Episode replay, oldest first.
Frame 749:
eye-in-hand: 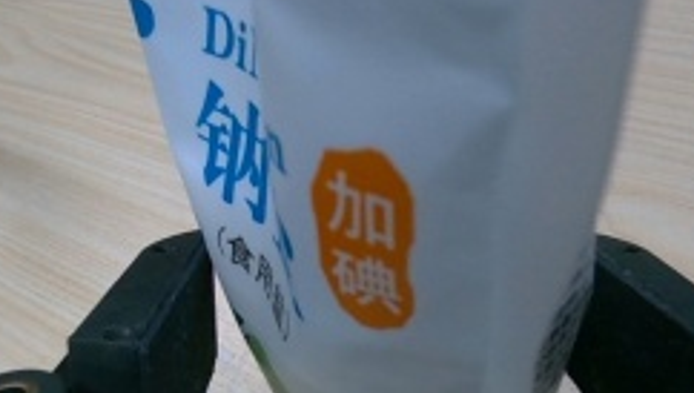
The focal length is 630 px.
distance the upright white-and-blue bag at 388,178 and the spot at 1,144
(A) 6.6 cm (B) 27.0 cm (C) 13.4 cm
(B) 27.0 cm
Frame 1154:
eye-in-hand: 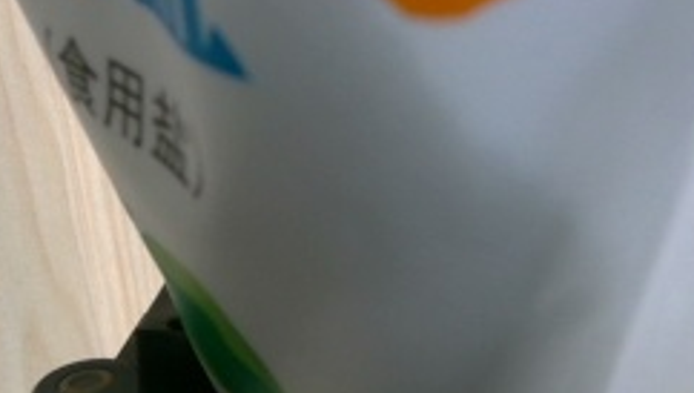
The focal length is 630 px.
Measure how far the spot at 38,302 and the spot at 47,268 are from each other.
1.2 cm.
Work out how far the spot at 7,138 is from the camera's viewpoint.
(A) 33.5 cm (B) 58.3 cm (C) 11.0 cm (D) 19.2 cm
(D) 19.2 cm
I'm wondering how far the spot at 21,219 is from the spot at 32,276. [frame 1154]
1.9 cm.
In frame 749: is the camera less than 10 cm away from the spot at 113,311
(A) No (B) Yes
(B) Yes
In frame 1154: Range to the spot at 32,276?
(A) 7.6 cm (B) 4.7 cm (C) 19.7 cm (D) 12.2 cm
(C) 19.7 cm
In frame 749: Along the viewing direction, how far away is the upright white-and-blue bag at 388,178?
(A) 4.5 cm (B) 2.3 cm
(A) 4.5 cm
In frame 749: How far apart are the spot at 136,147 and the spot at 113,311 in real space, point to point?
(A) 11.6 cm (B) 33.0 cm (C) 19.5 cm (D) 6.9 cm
(C) 19.5 cm
